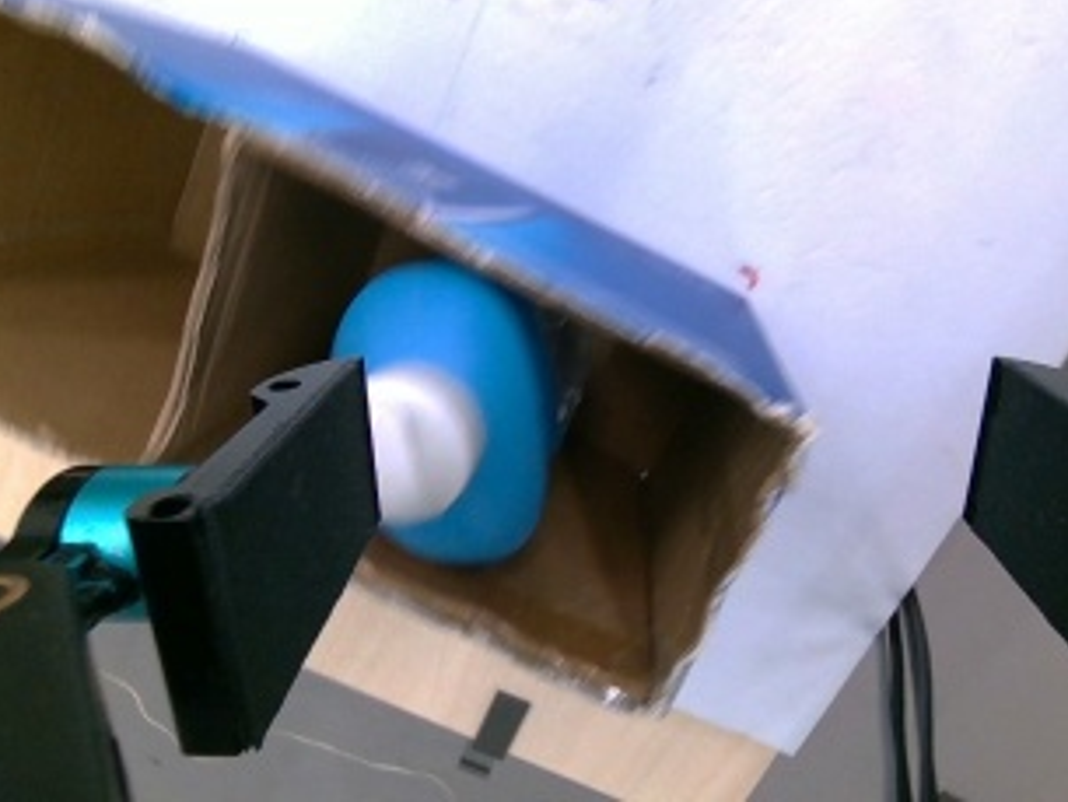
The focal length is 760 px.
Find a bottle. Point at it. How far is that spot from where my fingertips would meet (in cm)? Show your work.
Where the fingertips would meet: at (675, 425), depth ~ 11.2 cm
Bottle: at (449, 337), depth ~ 18.1 cm
Ahead = object depth - fingertip depth = 18.1 - 11.2 = 6.9 cm
Right of the fingertips ~ -4.7 cm
Down from the fingertips ~ -1.7 cm
Distance = sqrt(ahead**2 + right**2 + down**2) = sqrt(6.9**2 + (-4.7)**2 + (-1.7)**2) = 8.5 cm
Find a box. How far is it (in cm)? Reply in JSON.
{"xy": [145, 204], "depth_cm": 32.2}
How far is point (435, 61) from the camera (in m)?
0.32
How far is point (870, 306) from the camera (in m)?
0.34
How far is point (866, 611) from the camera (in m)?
0.38
